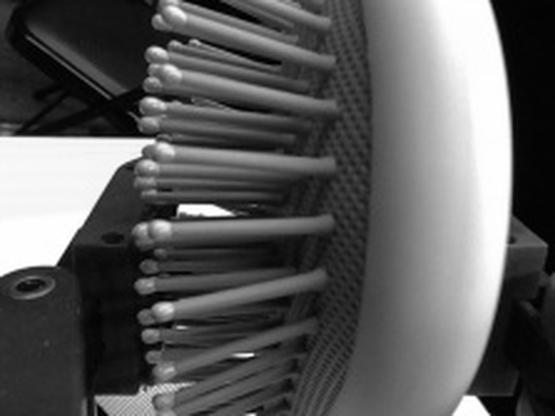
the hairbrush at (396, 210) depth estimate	66 millimeters
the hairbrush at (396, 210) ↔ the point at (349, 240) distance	10 millimeters
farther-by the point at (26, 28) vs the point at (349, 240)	835 millimeters
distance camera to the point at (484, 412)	564 millimeters
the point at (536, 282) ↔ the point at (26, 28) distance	1006 millimeters
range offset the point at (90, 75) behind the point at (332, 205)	856 millimeters
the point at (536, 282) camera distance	87 millimeters
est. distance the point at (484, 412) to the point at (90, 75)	791 millimeters
